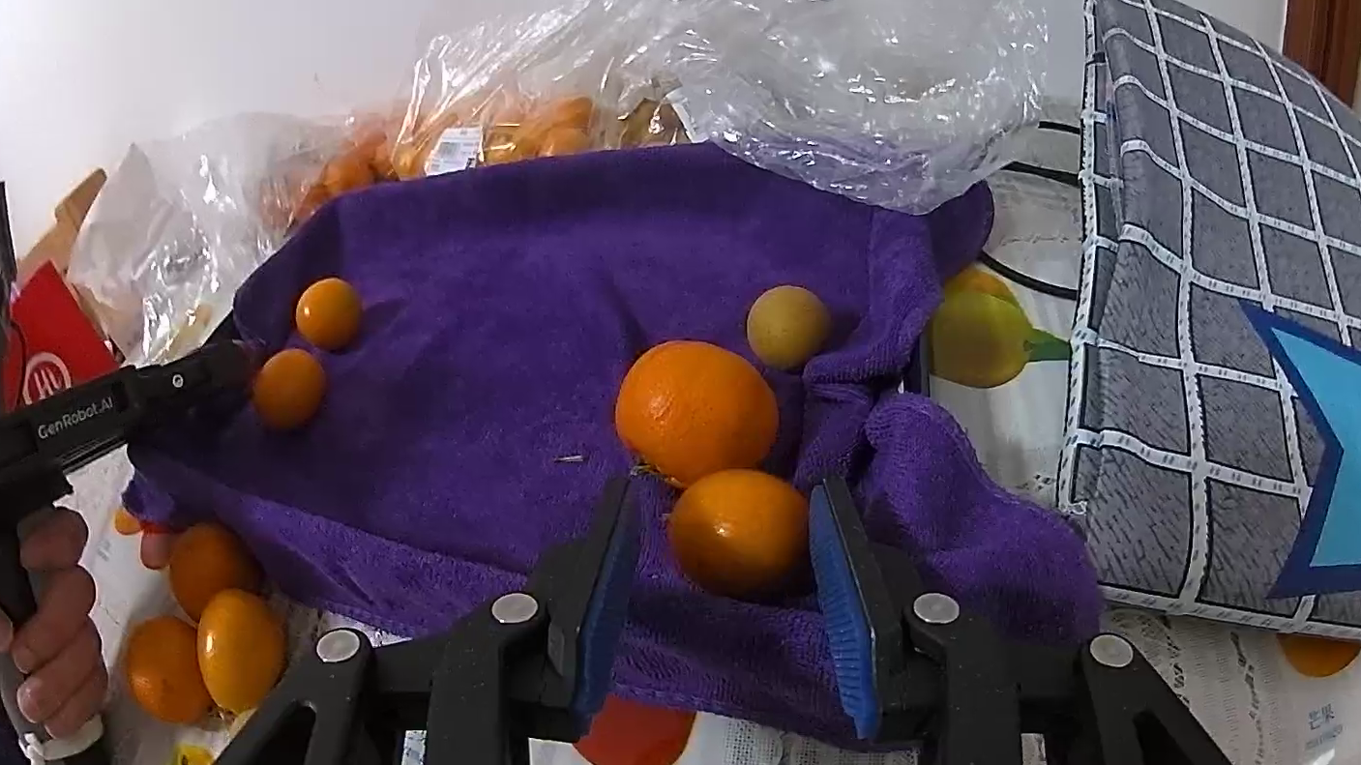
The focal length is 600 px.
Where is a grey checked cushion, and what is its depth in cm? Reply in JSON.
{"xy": [1188, 516], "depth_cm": 11.1}
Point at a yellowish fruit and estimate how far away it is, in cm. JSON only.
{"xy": [785, 325], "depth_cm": 18.4}
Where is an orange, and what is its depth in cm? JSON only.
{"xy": [694, 408], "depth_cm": 14.6}
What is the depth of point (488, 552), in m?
0.160
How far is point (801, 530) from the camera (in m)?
0.124
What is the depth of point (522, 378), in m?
0.212
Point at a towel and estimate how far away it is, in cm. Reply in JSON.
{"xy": [462, 443], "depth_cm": 19.3}
